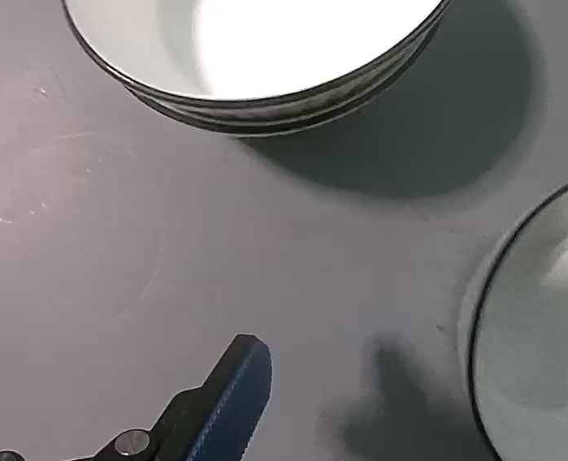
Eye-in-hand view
(1) How far away from the viewer does point (71, 43) sit? Tell me briefly.
Solution: I'd estimate 18.2 centimetres.
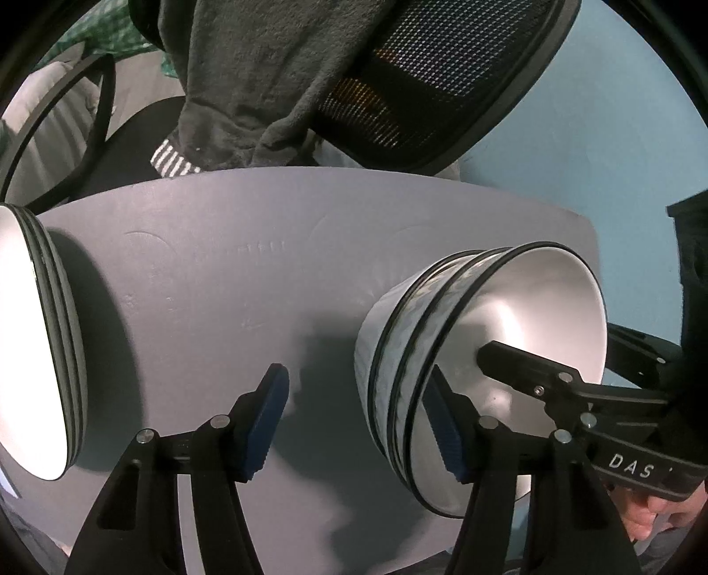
(2) How far away from the viewer does point (201, 154) sit? Tell me briefly.
Solution: I'd estimate 27.9 centimetres.
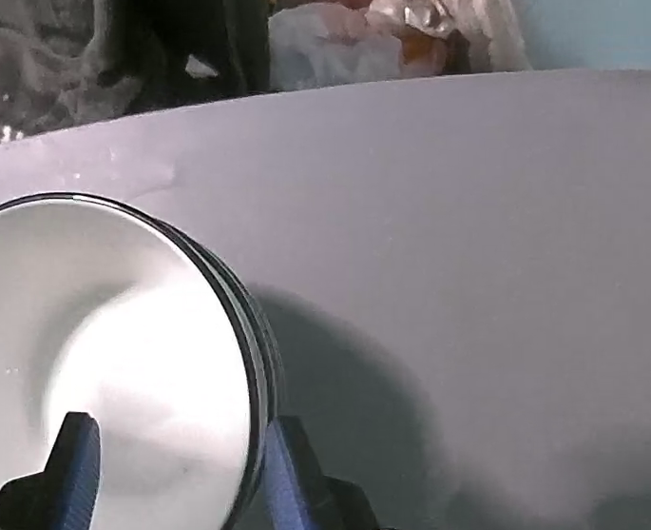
(3) How far away from the viewer does point (326, 291) sit? Tell me briefly.
Solution: I'd estimate 22.1 centimetres.
